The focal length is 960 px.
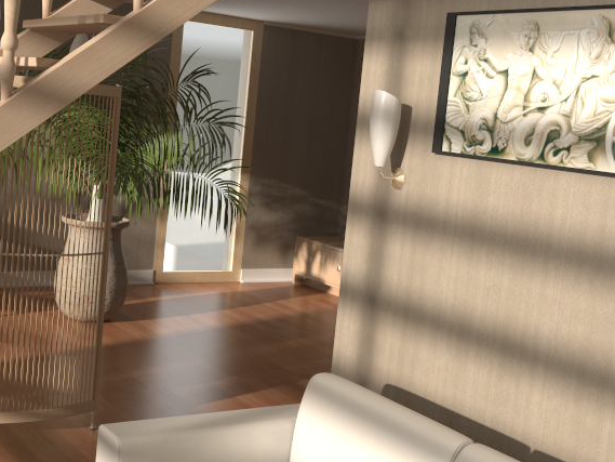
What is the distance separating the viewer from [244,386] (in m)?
5.58

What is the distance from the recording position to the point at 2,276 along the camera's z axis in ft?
25.2

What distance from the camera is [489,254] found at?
3.16 m

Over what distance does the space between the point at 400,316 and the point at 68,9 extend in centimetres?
189

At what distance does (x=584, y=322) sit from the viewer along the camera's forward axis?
9.32ft

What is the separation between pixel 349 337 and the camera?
12.4 feet

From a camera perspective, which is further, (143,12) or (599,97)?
(143,12)

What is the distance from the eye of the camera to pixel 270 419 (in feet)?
10.6

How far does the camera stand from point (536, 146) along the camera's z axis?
2.98 m

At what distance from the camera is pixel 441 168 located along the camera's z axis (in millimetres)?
3356

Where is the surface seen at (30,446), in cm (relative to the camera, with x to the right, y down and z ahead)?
(-124, 97, 433)

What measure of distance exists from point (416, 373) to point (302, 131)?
5818 mm

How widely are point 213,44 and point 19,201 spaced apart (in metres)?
2.17

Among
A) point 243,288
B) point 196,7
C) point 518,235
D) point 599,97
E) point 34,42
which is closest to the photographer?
point 599,97

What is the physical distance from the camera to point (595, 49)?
280cm

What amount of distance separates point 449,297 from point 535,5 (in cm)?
101

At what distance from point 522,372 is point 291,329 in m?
4.23

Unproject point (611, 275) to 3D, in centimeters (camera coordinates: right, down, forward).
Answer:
(87, 13, 276)

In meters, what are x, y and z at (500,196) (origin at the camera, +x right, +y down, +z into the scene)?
(0.63, -0.11, 3.12)

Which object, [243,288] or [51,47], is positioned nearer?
[51,47]

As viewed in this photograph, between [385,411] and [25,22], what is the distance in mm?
2174

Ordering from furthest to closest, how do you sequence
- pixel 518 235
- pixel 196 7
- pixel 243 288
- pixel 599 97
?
pixel 243 288
pixel 196 7
pixel 518 235
pixel 599 97

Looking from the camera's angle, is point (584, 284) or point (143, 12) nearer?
point (584, 284)
